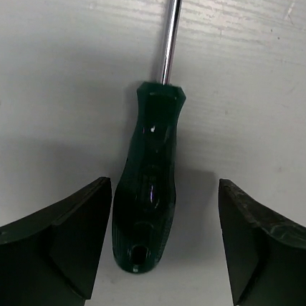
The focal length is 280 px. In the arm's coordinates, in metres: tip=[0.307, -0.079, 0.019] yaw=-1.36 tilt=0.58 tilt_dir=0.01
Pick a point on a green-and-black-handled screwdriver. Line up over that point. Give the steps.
Green-and-black-handled screwdriver: pixel (149, 193)
Spot straight below the gripper: (163, 184)
Error right in the picture ≈ -0.008 m
Error up in the picture ≈ 0.005 m (measured parallel to the ground, though from here the point appears below the landing spot)
Picture right, in the arm's axes = (cos(yaw), sin(yaw)) = (cos(-1.36), sin(-1.36)) = (0.209, -0.978)
Picture up, in the arm's axes = (-sin(yaw), cos(yaw)) = (0.978, 0.209)
Move = error right · picture right + error up · picture up = -0.008 · (0.209, -0.978) + 0.005 · (0.978, 0.209) = (0.003, 0.009) m
Target = tip + move = (0.307, -0.079) + (0.003, 0.009) = (0.310, -0.070) m
Distance to move = √(0.003² + 0.009²) = 0.009 m
Lined up already (within 0.02 m)? 0.009 < 0.02, so yes
